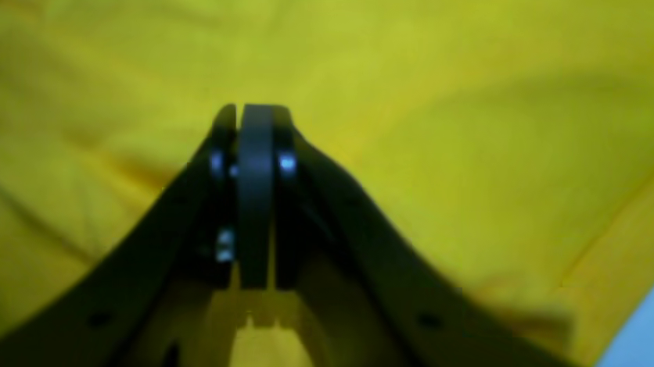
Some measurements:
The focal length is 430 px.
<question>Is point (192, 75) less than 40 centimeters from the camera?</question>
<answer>Yes.</answer>
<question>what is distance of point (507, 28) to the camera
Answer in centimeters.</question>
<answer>Approx. 20.3 centimeters.</answer>
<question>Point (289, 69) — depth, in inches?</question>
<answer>Approx. 8.6 inches.</answer>
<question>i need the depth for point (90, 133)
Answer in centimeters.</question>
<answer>Approx. 21.6 centimeters.</answer>
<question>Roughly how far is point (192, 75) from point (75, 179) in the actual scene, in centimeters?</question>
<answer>Approx. 8.3 centimeters.</answer>
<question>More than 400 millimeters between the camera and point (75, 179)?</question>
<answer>No.</answer>
